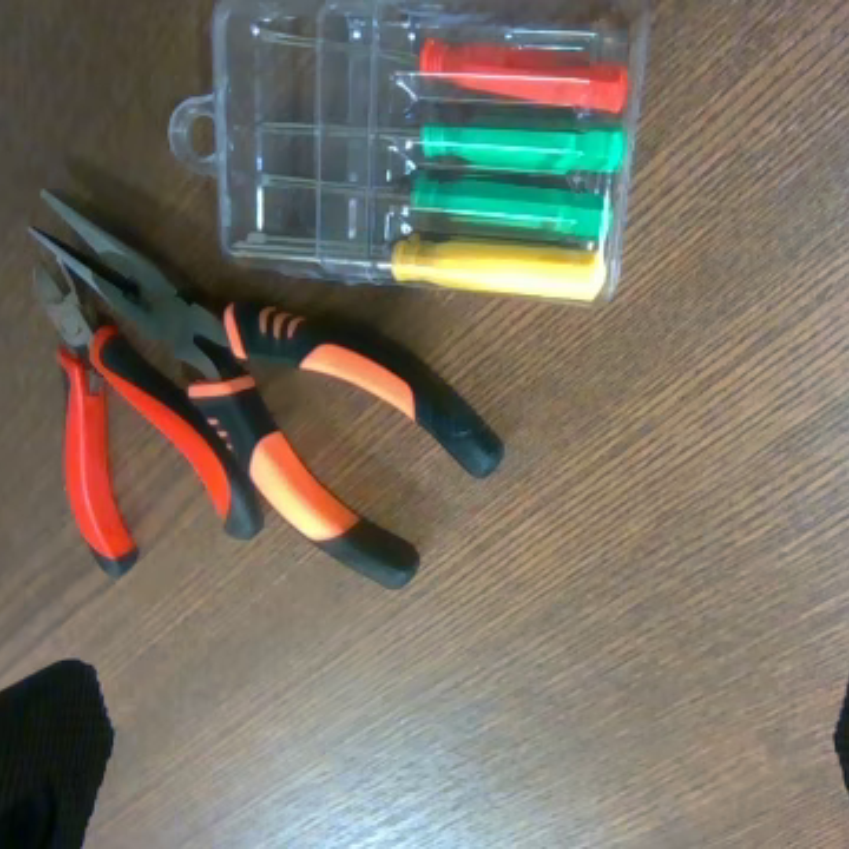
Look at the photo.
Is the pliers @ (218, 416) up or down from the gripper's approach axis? down
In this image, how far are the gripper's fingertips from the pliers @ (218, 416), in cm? 16.5 centimetres
